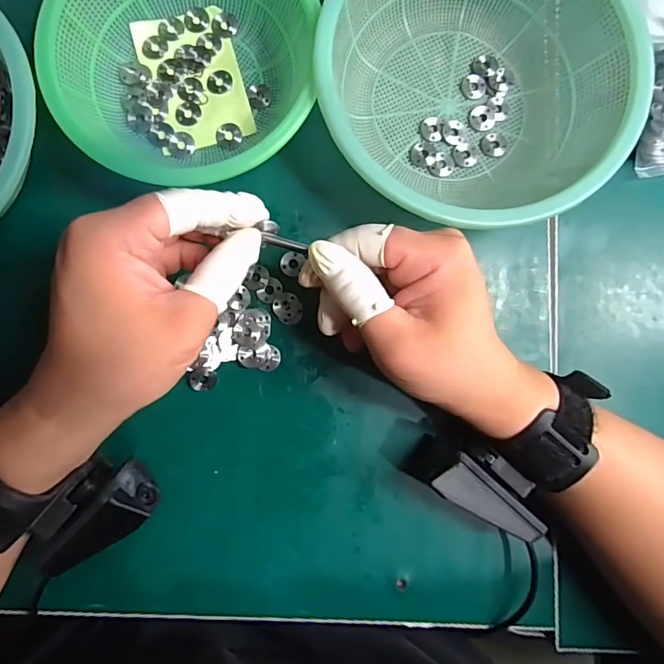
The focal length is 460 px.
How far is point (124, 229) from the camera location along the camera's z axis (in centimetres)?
18.6

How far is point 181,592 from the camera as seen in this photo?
0.963ft

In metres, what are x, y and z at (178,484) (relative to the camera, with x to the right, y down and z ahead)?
(-0.097, 0.091, 0.292)

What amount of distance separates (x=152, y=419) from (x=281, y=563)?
11.9 cm

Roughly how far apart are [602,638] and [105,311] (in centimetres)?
34.8

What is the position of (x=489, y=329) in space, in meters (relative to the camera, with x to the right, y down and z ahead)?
(0.079, -0.004, 0.244)

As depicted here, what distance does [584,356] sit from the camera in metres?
0.328

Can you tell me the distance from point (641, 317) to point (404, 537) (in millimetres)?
216

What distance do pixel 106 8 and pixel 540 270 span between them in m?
0.334

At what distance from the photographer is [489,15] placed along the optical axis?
0.297 metres

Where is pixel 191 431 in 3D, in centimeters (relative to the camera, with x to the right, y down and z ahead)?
(-9.1, 6.0, 29.4)

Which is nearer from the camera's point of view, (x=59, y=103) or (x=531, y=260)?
(x=59, y=103)

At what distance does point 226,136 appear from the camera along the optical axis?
0.946ft

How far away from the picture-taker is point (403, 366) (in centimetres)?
22.7

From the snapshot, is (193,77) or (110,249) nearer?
(110,249)

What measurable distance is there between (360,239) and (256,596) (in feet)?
0.734

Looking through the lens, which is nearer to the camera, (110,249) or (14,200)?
(110,249)

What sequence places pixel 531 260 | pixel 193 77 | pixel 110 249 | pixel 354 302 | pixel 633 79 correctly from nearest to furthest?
pixel 110 249
pixel 354 302
pixel 633 79
pixel 193 77
pixel 531 260

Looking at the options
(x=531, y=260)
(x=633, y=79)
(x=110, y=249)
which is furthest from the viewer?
(x=531, y=260)

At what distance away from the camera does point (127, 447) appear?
27.7cm

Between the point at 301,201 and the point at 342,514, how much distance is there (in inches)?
8.04

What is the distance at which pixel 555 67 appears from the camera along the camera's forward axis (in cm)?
30.2

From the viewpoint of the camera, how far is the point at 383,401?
30.8 centimetres
